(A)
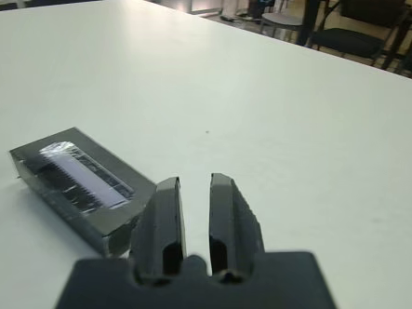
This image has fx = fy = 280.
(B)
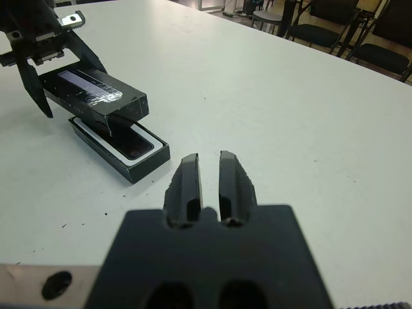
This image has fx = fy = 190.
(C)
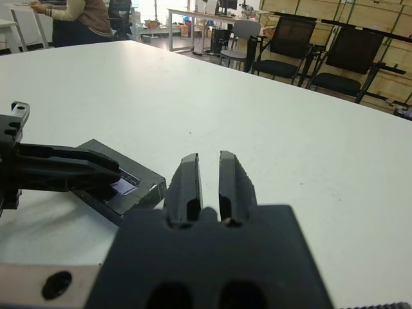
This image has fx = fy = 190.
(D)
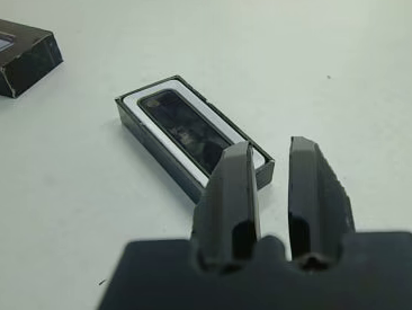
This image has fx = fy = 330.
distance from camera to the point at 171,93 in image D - 10 in
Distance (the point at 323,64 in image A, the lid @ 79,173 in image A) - 19 in
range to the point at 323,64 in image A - 21 in
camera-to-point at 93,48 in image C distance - 26 in
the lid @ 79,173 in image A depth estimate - 8 in
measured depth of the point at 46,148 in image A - 9 in
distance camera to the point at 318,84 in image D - 11 in
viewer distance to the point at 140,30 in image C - 135 in
